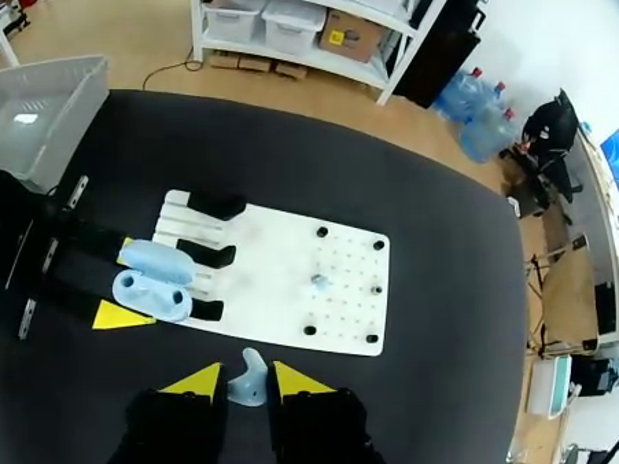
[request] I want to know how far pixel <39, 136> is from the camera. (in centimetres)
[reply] 31.2 cm
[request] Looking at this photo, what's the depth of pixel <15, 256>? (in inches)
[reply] 4.6 in
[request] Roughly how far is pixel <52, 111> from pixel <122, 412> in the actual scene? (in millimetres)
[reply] 509 mm
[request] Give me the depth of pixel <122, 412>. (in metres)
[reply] 0.227 m
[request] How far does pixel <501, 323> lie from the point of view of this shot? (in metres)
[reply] 0.414 m
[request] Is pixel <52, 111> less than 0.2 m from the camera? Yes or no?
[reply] no
